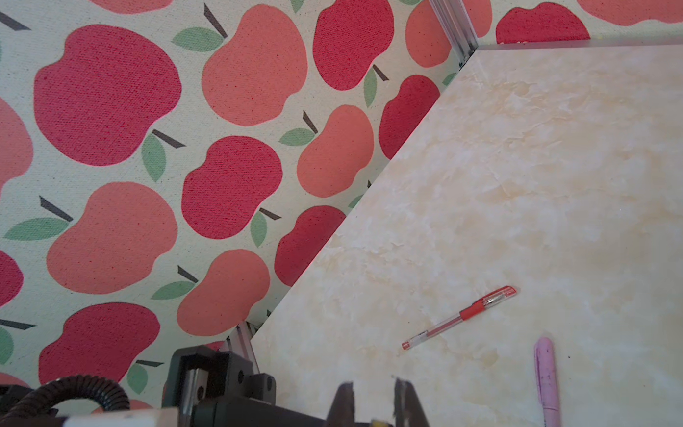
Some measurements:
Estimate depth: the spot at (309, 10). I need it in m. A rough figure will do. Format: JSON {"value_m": 0.56}
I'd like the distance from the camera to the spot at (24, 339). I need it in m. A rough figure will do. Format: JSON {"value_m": 0.55}
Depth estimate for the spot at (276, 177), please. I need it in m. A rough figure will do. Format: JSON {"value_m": 0.63}
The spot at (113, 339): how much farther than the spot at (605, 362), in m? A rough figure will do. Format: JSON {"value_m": 0.34}
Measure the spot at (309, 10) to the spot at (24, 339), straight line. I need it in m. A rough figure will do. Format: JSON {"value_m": 0.66}
